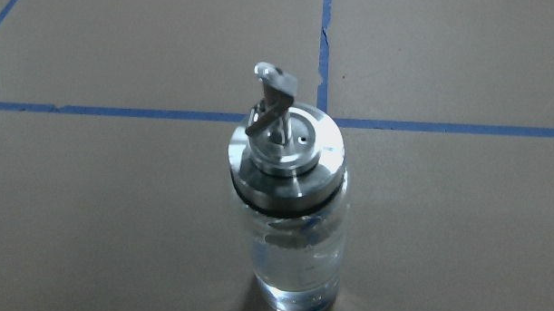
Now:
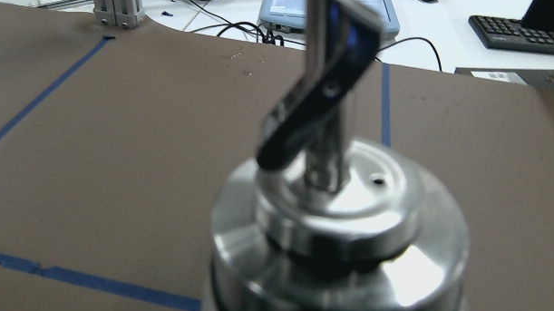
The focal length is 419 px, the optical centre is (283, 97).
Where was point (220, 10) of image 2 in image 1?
out of view
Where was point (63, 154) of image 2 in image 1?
[54, 29]
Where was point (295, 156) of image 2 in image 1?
moved
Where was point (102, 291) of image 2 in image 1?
[105, 115]
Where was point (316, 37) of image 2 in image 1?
moved
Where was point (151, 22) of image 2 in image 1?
out of view
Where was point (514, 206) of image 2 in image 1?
[434, 15]
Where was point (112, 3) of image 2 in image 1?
out of view
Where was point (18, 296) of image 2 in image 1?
[44, 126]
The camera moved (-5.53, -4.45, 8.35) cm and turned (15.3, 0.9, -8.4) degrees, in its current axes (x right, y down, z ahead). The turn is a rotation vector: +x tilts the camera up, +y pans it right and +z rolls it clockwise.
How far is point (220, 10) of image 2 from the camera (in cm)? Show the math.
Same point in image 1: out of view, so can't triangulate
Depth by eye ≈ 95.4 cm
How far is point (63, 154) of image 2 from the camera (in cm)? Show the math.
Same point in image 1: (54, 29)
Lens distortion: small
Corrected for the turn = (54, 29) rotated by (-15.3, -0.9, 8.4) degrees = (54, 108)
Disparity in y = 108 - 154 = -46 px
Pixels from centre = 108 - 97 = 11 px
Depth = (focal length * move down - pixels from centre * move ahead) / disparity = (419 * (-4.45) - 11 * 8.35) / (-46) = (-1864.55 - 91.85) / (-46) = -1956.4 / (-46) = 42.5 cm
